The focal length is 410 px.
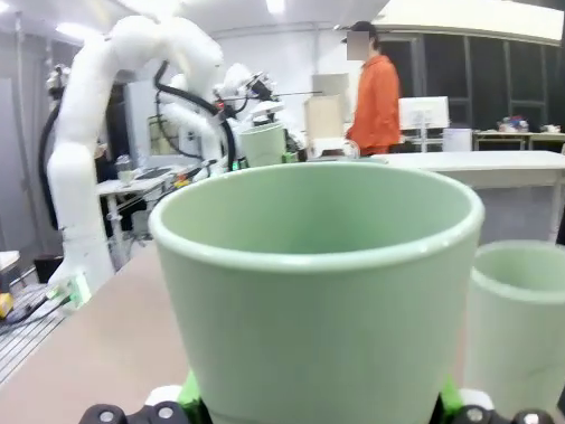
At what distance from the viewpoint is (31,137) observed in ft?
13.195

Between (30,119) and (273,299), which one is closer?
(273,299)

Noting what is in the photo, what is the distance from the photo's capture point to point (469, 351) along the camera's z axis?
23.0cm

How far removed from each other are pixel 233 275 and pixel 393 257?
0.026 m

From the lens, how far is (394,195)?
0.117 meters

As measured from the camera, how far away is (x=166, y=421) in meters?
0.088

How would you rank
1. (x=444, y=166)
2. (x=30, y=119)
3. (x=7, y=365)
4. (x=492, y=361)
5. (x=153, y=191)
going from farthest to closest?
(x=30, y=119) → (x=153, y=191) → (x=444, y=166) → (x=7, y=365) → (x=492, y=361)

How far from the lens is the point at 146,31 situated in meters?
0.876

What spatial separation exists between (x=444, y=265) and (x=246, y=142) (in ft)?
2.302

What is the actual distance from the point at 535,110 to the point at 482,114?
0.938 meters

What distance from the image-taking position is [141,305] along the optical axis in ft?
1.931

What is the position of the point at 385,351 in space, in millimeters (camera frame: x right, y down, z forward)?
(19, 25, 68)

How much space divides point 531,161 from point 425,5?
174.00 inches

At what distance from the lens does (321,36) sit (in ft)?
18.173

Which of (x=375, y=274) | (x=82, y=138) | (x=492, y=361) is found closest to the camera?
(x=375, y=274)

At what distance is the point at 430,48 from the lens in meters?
5.376

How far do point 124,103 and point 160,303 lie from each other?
5.307m

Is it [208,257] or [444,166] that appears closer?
[208,257]

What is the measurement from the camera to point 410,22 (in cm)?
526.5

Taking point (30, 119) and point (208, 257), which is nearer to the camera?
point (208, 257)

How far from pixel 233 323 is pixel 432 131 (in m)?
5.368

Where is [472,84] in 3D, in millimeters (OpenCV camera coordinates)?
(2848, -1967, 5408)

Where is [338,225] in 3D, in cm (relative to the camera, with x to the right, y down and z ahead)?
(1.8, 0.4, 12.9)
